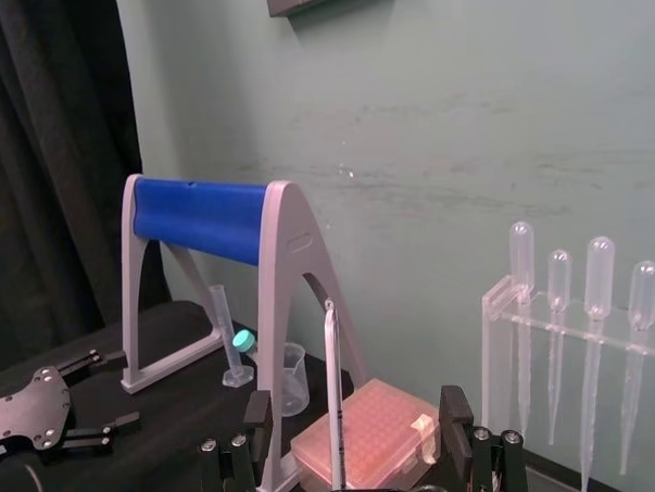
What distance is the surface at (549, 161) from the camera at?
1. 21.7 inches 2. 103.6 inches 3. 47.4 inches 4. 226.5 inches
1. 21.7 inches
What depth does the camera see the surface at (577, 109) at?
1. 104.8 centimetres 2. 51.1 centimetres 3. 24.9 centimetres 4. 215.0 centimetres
2. 51.1 centimetres
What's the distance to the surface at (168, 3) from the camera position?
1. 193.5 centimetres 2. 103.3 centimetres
2. 103.3 centimetres
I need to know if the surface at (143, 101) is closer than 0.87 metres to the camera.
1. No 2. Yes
1. No
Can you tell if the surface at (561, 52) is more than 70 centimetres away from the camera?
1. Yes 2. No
2. No
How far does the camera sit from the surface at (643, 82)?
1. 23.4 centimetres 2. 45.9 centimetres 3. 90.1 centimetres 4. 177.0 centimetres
2. 45.9 centimetres
